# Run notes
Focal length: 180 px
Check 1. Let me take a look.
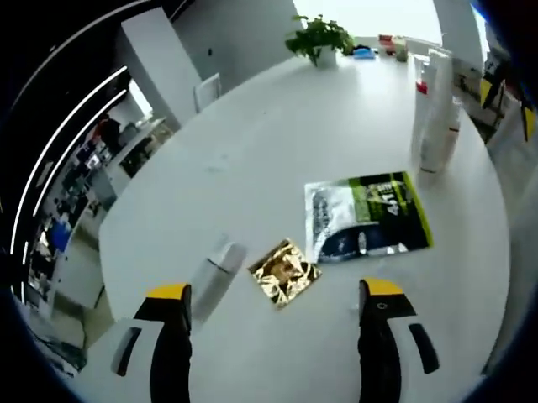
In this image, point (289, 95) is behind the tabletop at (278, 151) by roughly 19.5 centimeters.
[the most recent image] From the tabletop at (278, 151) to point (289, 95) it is 33.4 centimeters.
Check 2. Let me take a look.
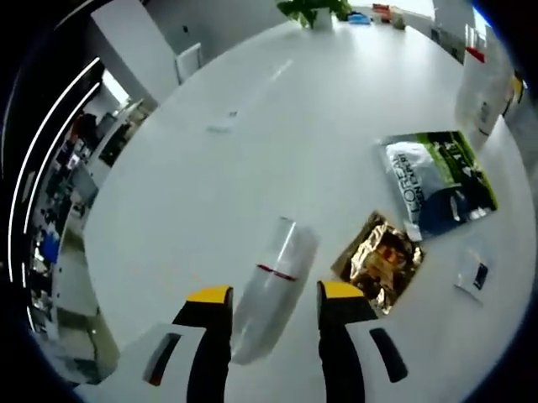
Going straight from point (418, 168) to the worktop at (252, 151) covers 19.3 centimeters.
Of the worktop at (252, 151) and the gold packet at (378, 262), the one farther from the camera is the worktop.
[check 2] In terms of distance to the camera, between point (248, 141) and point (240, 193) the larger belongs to point (248, 141).
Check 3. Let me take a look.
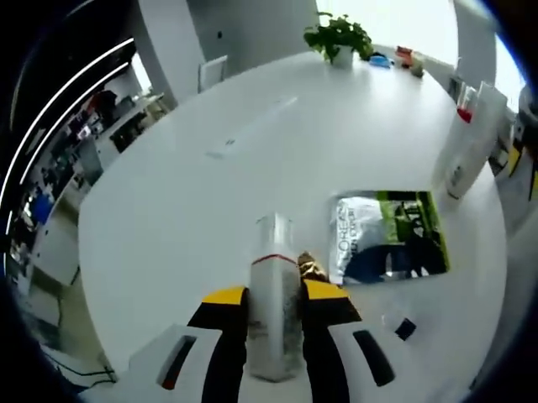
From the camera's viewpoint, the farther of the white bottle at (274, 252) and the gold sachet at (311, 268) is the gold sachet.
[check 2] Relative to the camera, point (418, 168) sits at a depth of 13.3 centimeters.
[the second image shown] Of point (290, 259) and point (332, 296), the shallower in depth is point (332, 296).
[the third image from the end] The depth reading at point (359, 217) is 19.8 centimeters.
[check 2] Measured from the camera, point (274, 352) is 10.6 centimeters away.
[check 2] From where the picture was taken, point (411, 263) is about 10.4 centimeters away.
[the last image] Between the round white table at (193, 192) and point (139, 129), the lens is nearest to the round white table at (193, 192).
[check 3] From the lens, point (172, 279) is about 18.7 centimeters away.
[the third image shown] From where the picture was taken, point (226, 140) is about 35.2 centimeters away.
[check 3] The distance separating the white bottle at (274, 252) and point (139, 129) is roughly 363.2 centimeters.
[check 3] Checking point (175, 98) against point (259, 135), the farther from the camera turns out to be point (175, 98).
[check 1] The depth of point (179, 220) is 31.7 centimeters.
